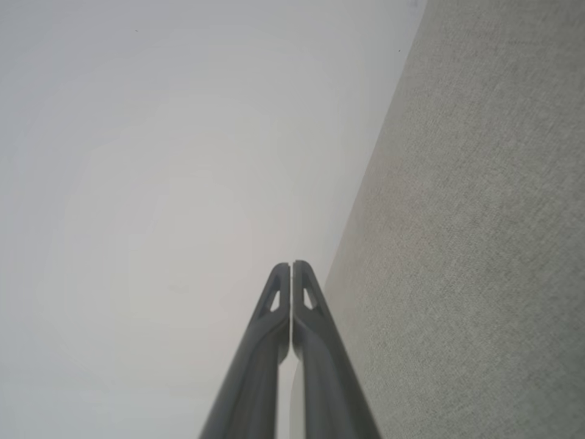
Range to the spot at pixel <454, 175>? The depth is 214 millimeters.
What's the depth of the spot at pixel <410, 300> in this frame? Its depth is about 245 millimeters.
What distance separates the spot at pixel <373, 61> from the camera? It's 518 millimeters away.
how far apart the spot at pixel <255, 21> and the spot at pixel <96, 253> Approximately 524 millimeters.
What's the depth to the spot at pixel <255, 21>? That's 475 millimeters.
